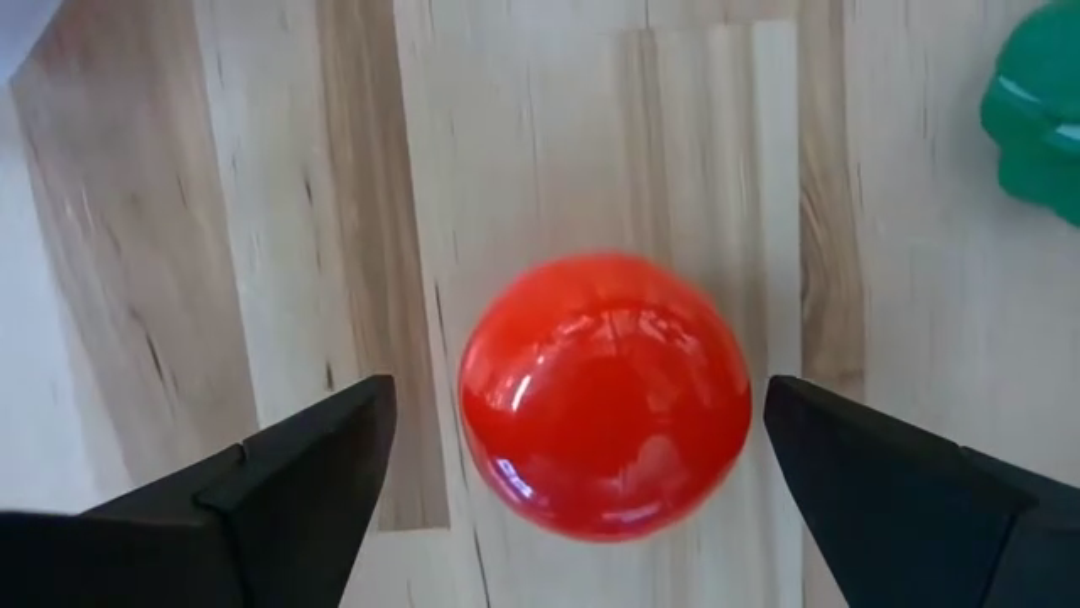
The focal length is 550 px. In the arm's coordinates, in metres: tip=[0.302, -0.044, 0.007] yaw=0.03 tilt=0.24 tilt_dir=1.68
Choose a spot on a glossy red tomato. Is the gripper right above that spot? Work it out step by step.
Glossy red tomato: pixel (604, 385)
Spot straight below the gripper: (594, 404)
Offset right in the image ~ 0.000 m
Offset up in the image ~ 0.009 m
Image right, in the arm's axes = (cos(yaw), sin(yaw)) = (cos(0.03), sin(0.03)) = (1.000, 0.030)
Image up, in the arm's axes = (-sin(yaw), cos(yaw)) = (-0.030, 1.000)
Move = offset right * image right + offset up * image up = 0.000 * (1.000, 0.030) + 0.009 * (-0.030, 1.000) = (0.000, 0.009) m
New position = tip + move = (0.302, -0.044) + (0.000, 0.009) = (0.302, -0.035) m
Distance to move = sqrt(0.000**2 + 0.009**2) = 0.009 m
Lined up (within 0.02 m)? 0.009 < 0.02, so yes
